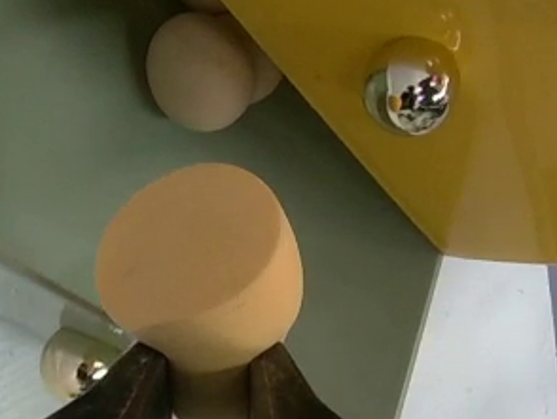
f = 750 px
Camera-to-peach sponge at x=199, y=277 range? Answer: 13 cm
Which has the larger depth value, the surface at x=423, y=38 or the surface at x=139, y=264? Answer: The surface at x=423, y=38
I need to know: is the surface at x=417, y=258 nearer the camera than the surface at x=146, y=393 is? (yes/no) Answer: No
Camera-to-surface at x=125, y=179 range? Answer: 27 cm
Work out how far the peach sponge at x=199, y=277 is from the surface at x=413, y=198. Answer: 13 cm
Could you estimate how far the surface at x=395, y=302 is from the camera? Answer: 27 cm
